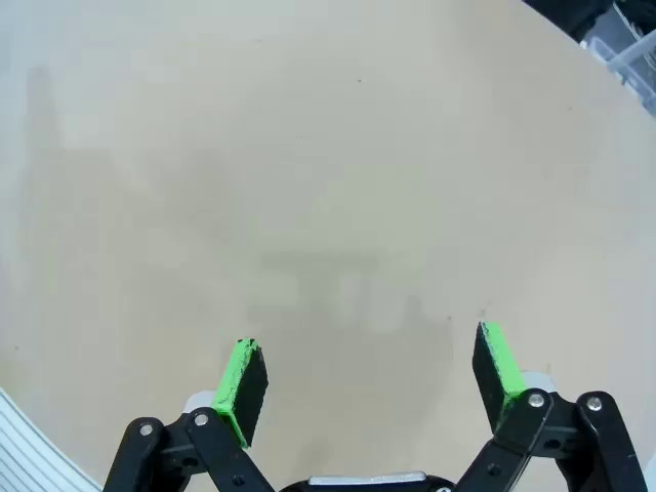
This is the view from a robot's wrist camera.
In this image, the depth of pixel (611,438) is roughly 0.06 meters.
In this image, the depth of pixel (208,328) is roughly 0.24 meters.
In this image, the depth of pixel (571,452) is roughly 0.08 meters.
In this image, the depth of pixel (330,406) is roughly 0.24 meters.
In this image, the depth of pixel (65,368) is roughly 0.23 meters.
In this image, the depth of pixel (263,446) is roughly 0.23 meters.
